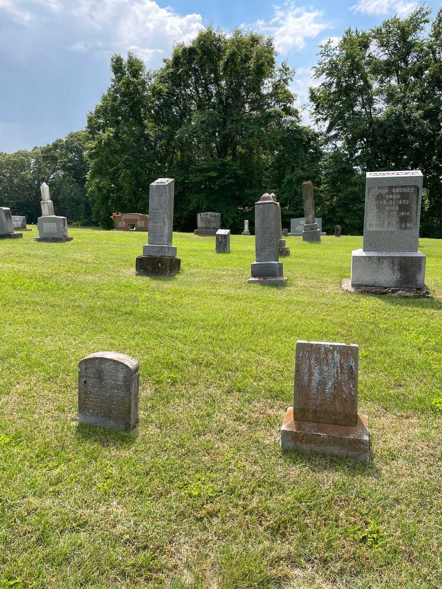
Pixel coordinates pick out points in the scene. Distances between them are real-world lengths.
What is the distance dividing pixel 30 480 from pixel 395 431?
282 cm

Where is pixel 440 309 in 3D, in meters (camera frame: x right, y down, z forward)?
(3.83, 0.25, 6.33)

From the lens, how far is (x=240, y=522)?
86.0 inches

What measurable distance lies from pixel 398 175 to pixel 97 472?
7501 millimetres

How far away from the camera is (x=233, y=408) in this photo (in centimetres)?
342

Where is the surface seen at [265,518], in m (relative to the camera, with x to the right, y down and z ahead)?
(0.27, 1.37, 2.21)

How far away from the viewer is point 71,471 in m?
2.60

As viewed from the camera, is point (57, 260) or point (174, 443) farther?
point (57, 260)

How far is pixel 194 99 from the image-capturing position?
32219 mm

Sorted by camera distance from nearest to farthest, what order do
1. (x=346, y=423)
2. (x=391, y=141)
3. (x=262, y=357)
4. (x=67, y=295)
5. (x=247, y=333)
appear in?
(x=346, y=423), (x=262, y=357), (x=247, y=333), (x=67, y=295), (x=391, y=141)

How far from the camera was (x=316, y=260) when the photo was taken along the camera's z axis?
12.3 metres

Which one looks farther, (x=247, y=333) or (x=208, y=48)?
(x=208, y=48)

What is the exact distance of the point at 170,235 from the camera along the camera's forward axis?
958 centimetres

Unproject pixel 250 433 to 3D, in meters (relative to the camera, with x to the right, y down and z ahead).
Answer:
(0.25, 1.17, 3.05)

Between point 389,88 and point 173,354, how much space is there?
3149 centimetres

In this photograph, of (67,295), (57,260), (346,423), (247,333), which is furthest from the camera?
(57,260)

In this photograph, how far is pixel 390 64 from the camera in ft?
96.0

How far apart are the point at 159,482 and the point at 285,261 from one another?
10149 millimetres

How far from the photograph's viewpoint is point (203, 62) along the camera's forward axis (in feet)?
98.5

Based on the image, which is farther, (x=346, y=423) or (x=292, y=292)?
(x=292, y=292)

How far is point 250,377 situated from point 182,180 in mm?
29427

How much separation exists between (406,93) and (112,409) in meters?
32.5

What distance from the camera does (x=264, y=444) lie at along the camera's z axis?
2.91 m
